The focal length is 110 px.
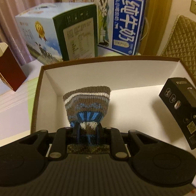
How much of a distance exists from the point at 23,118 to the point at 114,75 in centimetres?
26.7

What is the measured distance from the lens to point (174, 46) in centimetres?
54.2

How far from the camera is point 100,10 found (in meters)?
0.284

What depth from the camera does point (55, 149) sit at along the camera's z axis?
6.4 centimetres

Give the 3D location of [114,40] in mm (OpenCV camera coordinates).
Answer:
(62, -203, 358)

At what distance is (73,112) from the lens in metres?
0.139

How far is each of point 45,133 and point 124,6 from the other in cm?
35.3

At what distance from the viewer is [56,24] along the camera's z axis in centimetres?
16.5

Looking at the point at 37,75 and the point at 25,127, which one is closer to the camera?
the point at 25,127

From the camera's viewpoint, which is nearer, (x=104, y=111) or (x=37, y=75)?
(x=104, y=111)

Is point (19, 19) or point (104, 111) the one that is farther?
point (19, 19)

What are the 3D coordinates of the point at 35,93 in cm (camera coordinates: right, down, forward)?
(-10.4, -0.8, 16.8)

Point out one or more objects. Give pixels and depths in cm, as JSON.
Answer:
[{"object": "small red carton", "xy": [7, 68], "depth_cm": 23.8}, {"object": "checked cloth", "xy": [8, 108], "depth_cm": 27.0}, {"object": "open box", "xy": [37, 96], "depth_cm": 16.9}, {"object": "knitted sock", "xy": [87, 104], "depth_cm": 14.1}, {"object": "green carton", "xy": [76, 34], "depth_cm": 22.1}]

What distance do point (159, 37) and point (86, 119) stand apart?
0.834 m

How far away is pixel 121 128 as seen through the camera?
252 millimetres

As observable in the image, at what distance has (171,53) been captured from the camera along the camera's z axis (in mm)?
591

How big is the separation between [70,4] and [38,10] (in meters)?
0.094

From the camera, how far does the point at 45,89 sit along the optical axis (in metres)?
0.208
